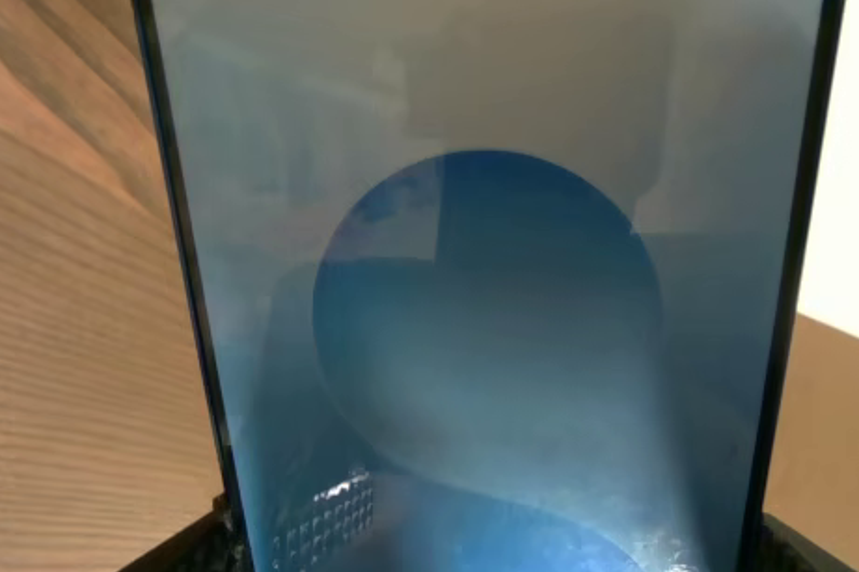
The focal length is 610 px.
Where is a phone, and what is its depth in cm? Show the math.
Location: (494, 181)
Opposite edges: (196, 333), (789, 333)
Apparent size = 789 - 196 = 593 px
Physical size ≈ 7.4 cm
Depth = focal length * physical size / apparent size = 610 * 7.4 / 593 = 7.6 cm
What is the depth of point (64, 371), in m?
0.222
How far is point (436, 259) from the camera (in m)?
0.073
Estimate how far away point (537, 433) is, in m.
0.080
